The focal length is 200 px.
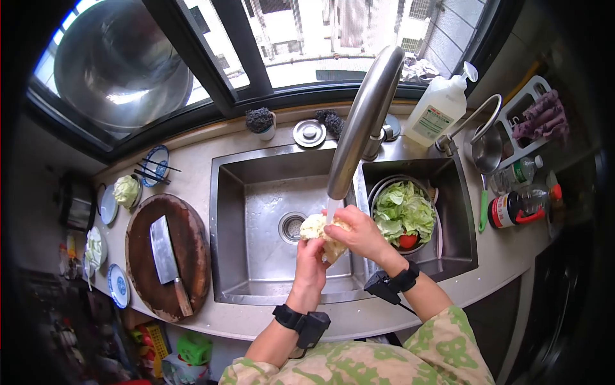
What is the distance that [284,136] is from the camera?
20.31 inches

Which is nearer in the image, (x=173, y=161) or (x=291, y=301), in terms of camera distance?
(x=291, y=301)

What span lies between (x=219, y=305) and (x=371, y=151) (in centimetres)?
56.7

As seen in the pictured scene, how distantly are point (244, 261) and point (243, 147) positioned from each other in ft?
1.22

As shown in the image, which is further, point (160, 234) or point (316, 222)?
point (160, 234)

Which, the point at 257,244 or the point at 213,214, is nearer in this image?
the point at 213,214

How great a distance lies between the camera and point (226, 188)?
1.838 ft

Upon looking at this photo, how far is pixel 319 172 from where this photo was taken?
702 millimetres

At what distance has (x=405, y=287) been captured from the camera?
11.13 inches

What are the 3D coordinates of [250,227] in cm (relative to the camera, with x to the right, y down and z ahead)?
(-19.4, 9.8, 65.7)

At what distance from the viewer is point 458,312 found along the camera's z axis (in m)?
0.22

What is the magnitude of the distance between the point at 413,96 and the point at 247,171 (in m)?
0.61

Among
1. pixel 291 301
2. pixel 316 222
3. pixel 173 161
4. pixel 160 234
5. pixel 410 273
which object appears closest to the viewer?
pixel 410 273

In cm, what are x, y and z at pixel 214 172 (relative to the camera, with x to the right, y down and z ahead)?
(-26.8, -7.7, 52.2)

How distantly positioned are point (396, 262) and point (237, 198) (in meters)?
0.54

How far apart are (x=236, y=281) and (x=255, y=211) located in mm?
249

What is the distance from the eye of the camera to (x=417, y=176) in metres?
0.68

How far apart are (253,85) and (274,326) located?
1.789 ft

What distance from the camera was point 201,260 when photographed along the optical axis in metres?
0.42

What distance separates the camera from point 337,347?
0.29m

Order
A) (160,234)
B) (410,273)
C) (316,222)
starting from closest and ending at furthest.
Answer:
(410,273) → (316,222) → (160,234)

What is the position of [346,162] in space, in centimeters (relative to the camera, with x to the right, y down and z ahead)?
(3.4, -3.2, 16.6)

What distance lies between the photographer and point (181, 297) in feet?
1.22
